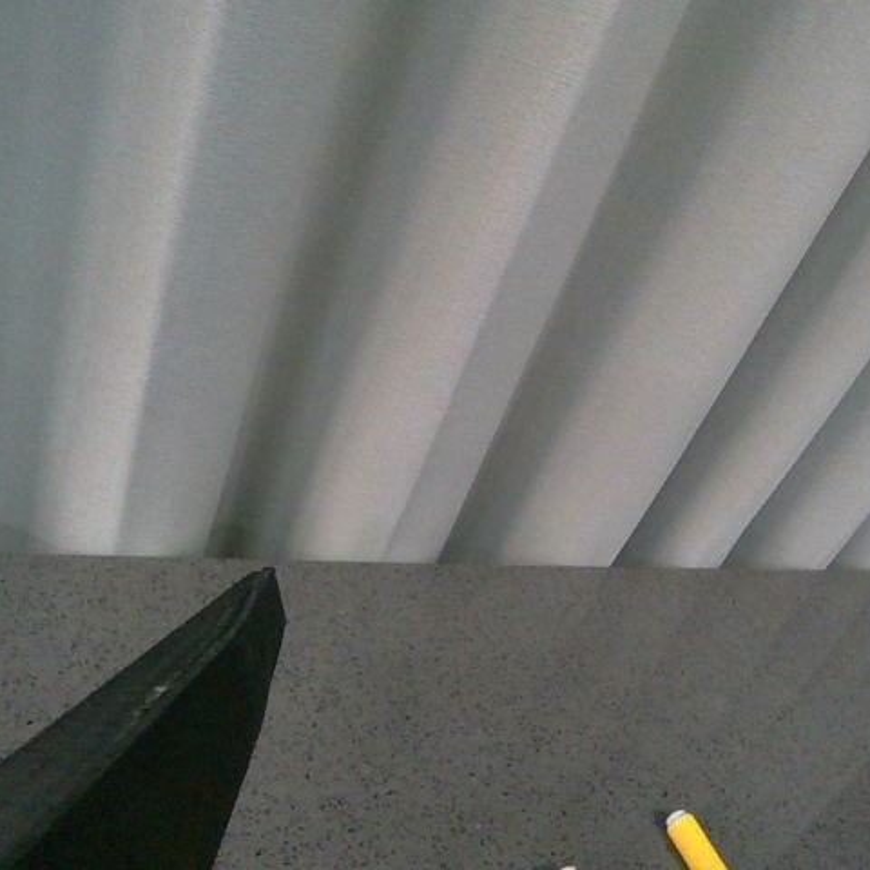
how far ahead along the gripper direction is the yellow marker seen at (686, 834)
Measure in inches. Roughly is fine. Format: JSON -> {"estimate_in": 6}
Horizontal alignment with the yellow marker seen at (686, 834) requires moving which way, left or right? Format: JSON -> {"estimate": "right"}
